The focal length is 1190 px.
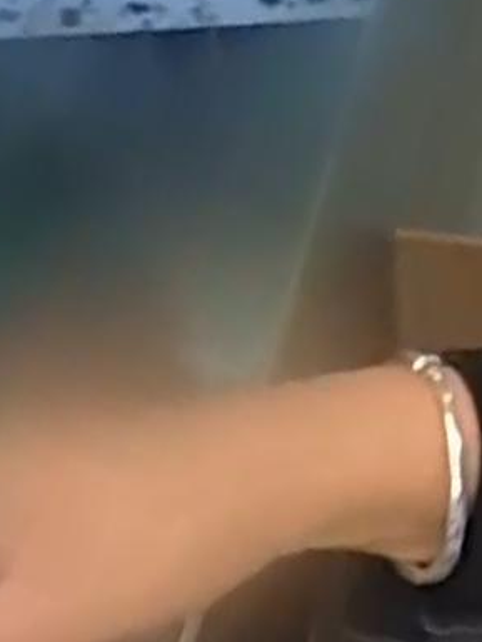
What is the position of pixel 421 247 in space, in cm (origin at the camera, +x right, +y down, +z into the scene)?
(12.4, -5.2, 82.2)

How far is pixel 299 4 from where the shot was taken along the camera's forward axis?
0.628m

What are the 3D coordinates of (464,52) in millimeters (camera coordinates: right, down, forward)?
(178, -214, 934)

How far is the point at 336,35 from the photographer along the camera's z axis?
653mm

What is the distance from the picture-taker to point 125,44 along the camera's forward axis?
2.090ft

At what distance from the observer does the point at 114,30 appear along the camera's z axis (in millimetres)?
628

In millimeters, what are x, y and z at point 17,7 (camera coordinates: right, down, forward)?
(-118, -166, 616)

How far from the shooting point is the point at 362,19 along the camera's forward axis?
64.1 cm

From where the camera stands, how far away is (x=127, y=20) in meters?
0.624

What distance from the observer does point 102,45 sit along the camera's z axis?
2.089 feet

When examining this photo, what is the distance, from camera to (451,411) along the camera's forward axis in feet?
1.055

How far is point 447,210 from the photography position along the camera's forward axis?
102.1 cm
